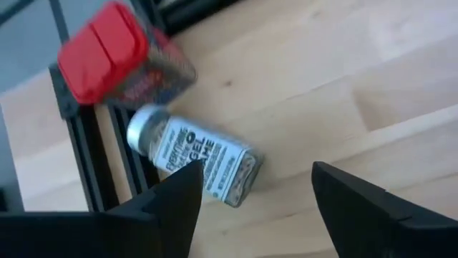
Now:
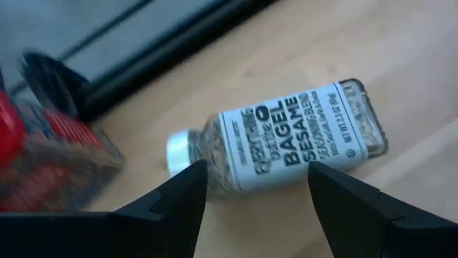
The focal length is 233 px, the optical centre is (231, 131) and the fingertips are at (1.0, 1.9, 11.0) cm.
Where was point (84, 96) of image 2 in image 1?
[167, 13]
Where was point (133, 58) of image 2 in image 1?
out of view
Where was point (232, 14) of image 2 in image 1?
out of view
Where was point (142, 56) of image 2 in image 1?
out of view
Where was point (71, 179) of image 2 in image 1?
[162, 82]
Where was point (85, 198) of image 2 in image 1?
[167, 98]
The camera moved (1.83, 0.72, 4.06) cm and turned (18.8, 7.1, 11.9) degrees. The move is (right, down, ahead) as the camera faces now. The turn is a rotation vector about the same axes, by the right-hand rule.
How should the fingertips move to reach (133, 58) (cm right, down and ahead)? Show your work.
Same point in image 1: out of view, so can't triangulate
Depth by eye ≈ 18.1 cm
Right of the camera = (x - centre x) * depth / focal length = (133 - 231) * 18.1 / 233 = -7.6 cm
Down from the camera = (y - centre y) * depth / focal length = (58 - 131) * 18.1 / 233 = -5.7 cm
Offset = (right, down, depth) - fingertips = (-7.6, -5.7, 18.1) - (1.0, 1.9, 11.0) = (-8.6, -7.6, 7.1) cm
Between the fingers? no
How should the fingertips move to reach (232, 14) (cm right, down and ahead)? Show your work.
Same point in image 1: out of view, so can't triangulate
Depth by eye ≈ 18.1 cm
Right of the camera = (x - centre x) * depth / focal length = (232 - 231) * 18.1 / 233 = 0.1 cm
Down from the camera = (y - centre y) * depth / focal length = (14 - 131) * 18.1 / 233 = -9.1 cm
Offset = (right, down, depth) - fingertips = (0.1, -9.1, 18.1) - (1.0, 1.9, 11.0) = (-0.9, -11.0, 7.1) cm
Between the fingers? no
